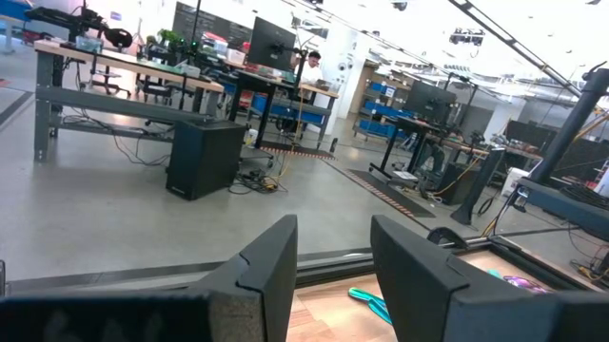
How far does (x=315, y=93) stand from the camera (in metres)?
5.119

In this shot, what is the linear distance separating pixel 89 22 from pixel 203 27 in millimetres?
1340

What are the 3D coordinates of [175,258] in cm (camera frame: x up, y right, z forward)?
(-47.0, -72.8, 169.7)

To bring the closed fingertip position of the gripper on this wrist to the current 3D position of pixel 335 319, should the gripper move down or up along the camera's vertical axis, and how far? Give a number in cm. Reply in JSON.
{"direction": "down", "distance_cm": 15.4}

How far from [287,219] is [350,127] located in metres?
5.845

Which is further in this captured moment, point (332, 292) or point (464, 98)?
point (464, 98)

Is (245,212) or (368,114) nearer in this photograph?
(245,212)

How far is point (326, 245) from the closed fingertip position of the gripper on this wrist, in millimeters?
2245

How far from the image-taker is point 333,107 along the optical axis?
5.207 metres

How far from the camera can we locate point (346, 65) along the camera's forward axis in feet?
18.089

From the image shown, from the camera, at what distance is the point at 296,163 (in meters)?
4.008

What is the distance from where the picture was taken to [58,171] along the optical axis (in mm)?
2219

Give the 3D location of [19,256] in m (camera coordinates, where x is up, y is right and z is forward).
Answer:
(-0.382, -1.338, 1.420)

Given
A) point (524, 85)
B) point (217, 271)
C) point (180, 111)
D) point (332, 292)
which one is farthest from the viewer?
point (524, 85)

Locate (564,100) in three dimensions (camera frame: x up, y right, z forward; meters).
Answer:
(1.101, 3.837, 4.539)

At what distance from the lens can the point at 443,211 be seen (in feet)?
12.330

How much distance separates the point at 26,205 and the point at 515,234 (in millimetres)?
4217

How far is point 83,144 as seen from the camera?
108.47 inches

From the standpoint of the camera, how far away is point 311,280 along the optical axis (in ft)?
1.363

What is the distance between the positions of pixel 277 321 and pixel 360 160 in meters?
5.054

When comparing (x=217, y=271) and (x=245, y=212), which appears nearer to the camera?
(x=217, y=271)

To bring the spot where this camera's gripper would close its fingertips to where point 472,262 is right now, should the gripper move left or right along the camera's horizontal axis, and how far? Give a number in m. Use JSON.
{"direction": "right", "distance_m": 0.329}

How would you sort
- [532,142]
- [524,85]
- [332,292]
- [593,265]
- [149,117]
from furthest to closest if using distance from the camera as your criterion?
1. [524,85]
2. [532,142]
3. [593,265]
4. [149,117]
5. [332,292]

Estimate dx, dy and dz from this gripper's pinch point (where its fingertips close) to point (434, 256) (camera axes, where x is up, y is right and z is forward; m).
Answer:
(-0.001, 0.020, -0.037)

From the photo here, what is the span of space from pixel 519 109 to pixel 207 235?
5.100m

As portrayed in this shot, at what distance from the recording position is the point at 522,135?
4390 mm

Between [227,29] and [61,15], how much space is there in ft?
5.346
